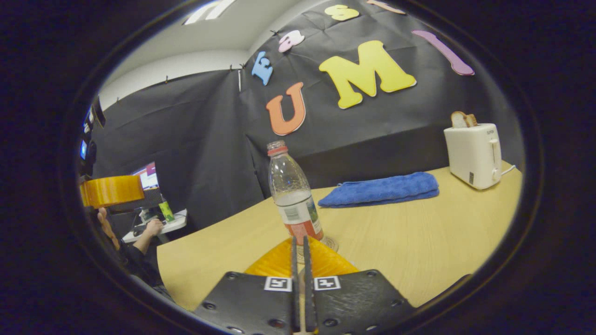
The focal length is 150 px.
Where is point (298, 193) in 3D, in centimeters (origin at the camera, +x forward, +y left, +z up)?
(21.6, 0.2, -3.6)

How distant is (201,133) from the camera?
98.0 cm

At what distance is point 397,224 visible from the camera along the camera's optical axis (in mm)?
244

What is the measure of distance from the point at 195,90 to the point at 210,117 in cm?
37.1

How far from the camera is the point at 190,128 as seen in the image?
3.051 ft

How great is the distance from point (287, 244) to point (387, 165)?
543 mm

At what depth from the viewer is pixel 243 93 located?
1.031m

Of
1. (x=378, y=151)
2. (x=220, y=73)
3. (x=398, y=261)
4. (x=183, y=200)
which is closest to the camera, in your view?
(x=398, y=261)

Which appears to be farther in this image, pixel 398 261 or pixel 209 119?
pixel 209 119

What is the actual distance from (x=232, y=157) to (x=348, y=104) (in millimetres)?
856

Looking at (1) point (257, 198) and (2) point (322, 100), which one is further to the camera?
(1) point (257, 198)

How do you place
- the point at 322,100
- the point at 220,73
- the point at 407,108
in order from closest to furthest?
the point at 407,108 < the point at 322,100 < the point at 220,73

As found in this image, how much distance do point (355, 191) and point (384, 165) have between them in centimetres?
19.5

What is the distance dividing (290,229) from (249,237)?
0.243 m

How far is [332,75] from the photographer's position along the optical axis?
1.828 ft

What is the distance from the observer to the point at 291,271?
0.081m

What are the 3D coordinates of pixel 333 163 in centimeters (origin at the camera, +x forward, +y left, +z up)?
(67.1, -15.4, 4.3)

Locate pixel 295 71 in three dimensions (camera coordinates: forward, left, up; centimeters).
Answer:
(70.0, 2.3, 66.1)

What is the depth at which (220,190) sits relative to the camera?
0.938 m

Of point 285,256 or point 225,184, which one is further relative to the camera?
point 225,184

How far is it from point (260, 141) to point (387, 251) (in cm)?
93.5

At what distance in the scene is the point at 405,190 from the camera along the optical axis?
1.077ft

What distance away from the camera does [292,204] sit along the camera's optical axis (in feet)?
0.710
